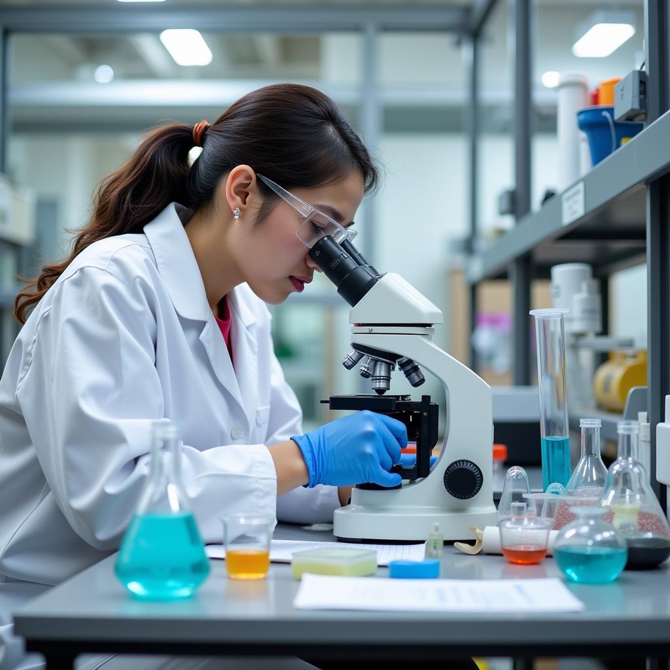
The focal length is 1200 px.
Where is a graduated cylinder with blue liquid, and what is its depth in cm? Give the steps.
Pixel: (552, 396)
Edges: (549, 310), (559, 483)
Size in the image = √((559 - 549)² + (483 - 310)²) = 173 px
True size ≈ 22.2 cm
Distance from the camera = focal length × true size / size in the image = 1200 × 22.2 / 173 = 154.0 cm
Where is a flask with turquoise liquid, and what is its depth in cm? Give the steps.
Pixel: (163, 530)
Edges: (161, 598), (166, 421)
Size in the image = √((166 - 161)² + (598 - 421)²) = 177 px
True size ≈ 17.0 cm
Distance from the camera = focal length × true size / size in the image = 1200 × 17.0 / 177 = 115.3 cm
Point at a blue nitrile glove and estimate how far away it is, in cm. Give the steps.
Pixel: (354, 451)
Edges: (304, 457), (406, 443)
Size in the image = √((406 - 304)² + (457 - 443)²) = 103 px
True size ≈ 12.7 cm
Distance from the camera = focal length × true size / size in the image = 1200 × 12.7 / 103 = 148.0 cm
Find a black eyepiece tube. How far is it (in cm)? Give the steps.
Pixel: (342, 270)
Edges: (316, 243), (365, 294)
Size in the image = √((365 - 316)² + (294 - 243)²) = 71 px
True size ≈ 9.1 cm
Distance from the camera = focal length × true size / size in the image = 1200 × 9.1 / 71 = 153.8 cm
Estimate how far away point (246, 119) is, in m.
1.684
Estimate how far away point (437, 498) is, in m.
1.472
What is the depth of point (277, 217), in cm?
165.3
